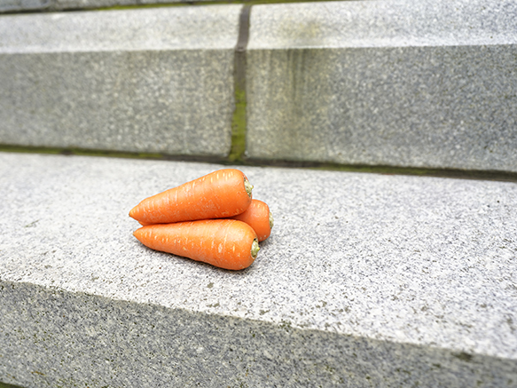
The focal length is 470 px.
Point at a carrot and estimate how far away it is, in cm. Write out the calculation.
Pixel: (205, 241)
Endpoints: (134, 233), (259, 248)
Size in the image = √((259 - 134)² + (248 - 233)²) = 126 px
Physical size ≈ 16.0 cm
Distance = focal length · physical size / size in the image = 470 · 16.0 / 126 = 59.7 cm
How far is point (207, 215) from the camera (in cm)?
62.5
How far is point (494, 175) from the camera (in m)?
0.822
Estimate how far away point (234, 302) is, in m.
0.550
